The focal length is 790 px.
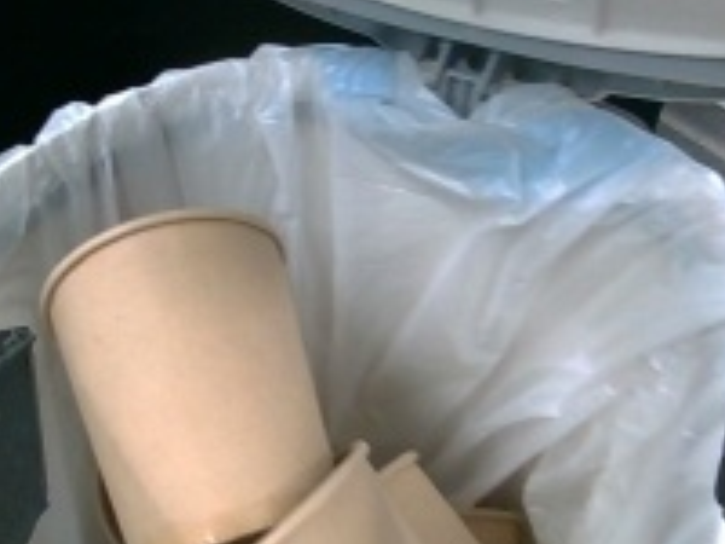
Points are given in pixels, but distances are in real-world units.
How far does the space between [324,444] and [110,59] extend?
1.08m

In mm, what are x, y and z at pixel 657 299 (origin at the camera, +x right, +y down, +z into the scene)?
(71, 7, 196)

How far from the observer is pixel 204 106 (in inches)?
9.65

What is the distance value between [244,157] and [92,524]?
0.13 metres

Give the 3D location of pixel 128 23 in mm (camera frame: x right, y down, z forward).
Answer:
(-335, -354, 1122)

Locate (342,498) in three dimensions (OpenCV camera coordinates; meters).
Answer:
(-0.004, 0.049, 0.169)

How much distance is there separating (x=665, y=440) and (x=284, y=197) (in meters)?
0.14

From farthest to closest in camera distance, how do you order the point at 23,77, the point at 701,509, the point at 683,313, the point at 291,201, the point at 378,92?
the point at 23,77, the point at 291,201, the point at 378,92, the point at 683,313, the point at 701,509

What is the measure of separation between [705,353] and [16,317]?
0.18 m

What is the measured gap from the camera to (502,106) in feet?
0.72

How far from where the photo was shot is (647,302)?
20.0 cm

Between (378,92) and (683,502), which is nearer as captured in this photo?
(683,502)

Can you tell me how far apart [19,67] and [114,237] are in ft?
3.38

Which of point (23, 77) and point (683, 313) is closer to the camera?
point (683, 313)

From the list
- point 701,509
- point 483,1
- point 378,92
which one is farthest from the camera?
point 378,92

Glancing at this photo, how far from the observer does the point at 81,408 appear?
0.20 m

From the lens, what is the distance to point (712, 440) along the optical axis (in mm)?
151

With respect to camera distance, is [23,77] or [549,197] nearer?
[549,197]

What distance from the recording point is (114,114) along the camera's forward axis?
0.23 metres

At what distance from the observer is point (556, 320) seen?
0.770ft

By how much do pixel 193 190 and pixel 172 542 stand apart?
118 mm

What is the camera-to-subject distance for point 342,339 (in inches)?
11.50

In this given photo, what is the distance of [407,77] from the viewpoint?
23.1cm
